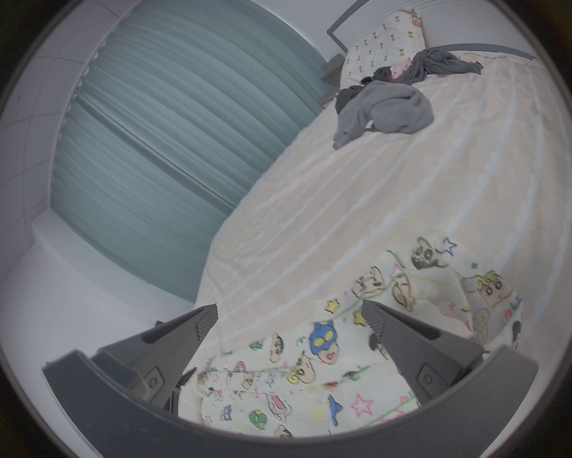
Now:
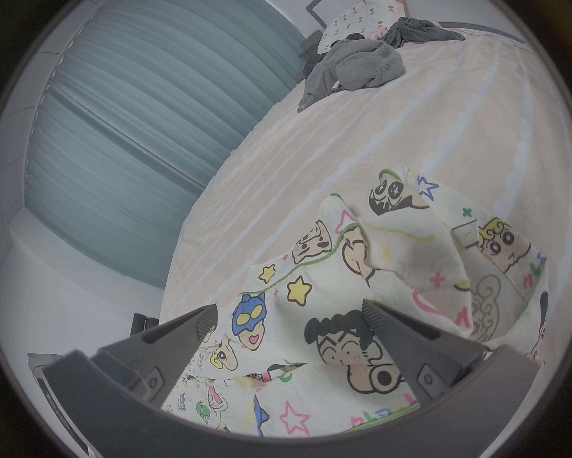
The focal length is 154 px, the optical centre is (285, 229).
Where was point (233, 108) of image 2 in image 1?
[261, 132]
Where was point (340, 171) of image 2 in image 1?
[385, 223]
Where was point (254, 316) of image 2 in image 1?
[327, 339]
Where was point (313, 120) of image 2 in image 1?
[352, 161]
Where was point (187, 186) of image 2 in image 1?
[216, 204]
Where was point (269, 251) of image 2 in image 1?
[327, 285]
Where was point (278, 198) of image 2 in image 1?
[329, 238]
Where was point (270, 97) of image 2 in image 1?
[296, 121]
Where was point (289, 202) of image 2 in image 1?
[341, 244]
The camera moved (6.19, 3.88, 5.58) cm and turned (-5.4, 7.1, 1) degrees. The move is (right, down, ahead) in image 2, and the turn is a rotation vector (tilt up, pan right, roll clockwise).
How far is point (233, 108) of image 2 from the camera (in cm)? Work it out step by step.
Same point in image 1: (261, 132)
Lens distortion: too large to triangulate
Depth ≈ 105.4 cm
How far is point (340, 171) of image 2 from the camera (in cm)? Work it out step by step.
Same point in image 1: (385, 223)
Lens distortion: too large to triangulate
Depth ≈ 18.0 cm
